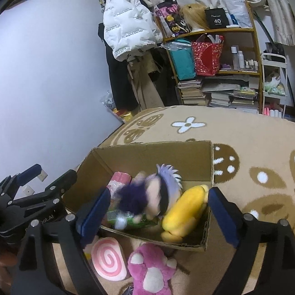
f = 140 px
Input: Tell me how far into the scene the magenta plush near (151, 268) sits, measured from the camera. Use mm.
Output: 143 mm
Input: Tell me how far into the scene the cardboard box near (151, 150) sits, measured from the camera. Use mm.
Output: 242 mm
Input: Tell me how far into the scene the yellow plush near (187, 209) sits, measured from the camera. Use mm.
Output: 163 mm
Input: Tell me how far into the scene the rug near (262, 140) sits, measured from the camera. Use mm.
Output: 269 mm
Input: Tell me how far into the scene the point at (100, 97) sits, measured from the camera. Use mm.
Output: 1206 mm
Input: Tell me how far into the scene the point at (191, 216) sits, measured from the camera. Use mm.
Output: 158 mm
